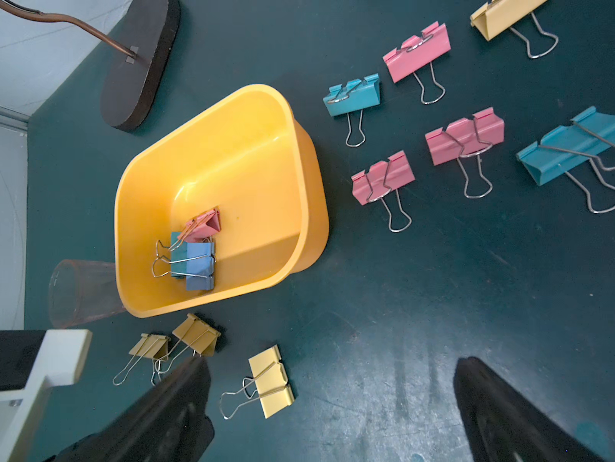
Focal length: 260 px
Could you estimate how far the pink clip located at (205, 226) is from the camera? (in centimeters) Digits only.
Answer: 30.8
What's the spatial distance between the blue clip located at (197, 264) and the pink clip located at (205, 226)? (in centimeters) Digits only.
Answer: 4.2
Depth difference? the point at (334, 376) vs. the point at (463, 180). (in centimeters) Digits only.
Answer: 3.5
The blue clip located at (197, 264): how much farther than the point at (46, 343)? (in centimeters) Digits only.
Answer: 13.5
